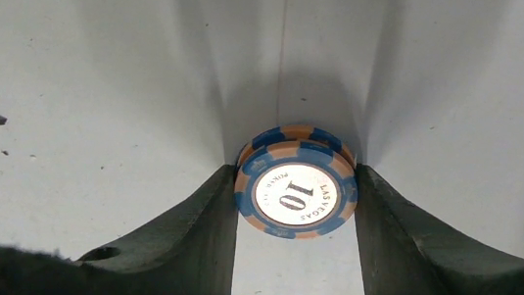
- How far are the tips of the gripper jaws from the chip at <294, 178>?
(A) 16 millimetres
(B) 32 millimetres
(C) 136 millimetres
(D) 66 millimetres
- A
